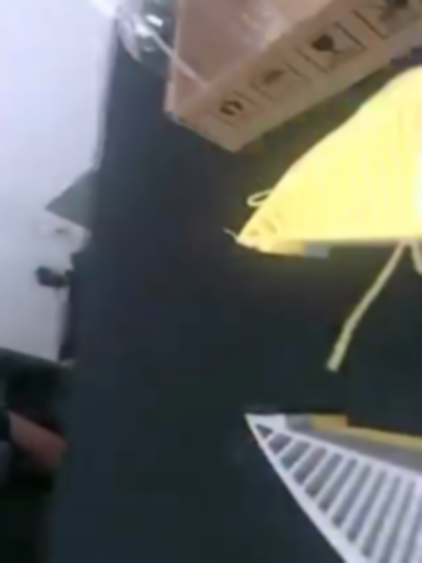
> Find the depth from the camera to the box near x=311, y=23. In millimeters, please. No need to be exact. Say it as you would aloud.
two hundred seventy-eight millimetres
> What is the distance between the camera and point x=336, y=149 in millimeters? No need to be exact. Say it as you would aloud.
one hundred three millimetres
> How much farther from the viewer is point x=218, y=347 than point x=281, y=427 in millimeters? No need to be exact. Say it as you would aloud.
two hundred thirty-two millimetres
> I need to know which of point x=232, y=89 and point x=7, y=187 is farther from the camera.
point x=7, y=187
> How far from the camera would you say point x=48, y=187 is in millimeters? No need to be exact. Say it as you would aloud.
one thousand five hundred ninety-seven millimetres
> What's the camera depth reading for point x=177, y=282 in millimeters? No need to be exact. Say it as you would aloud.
four hundred millimetres
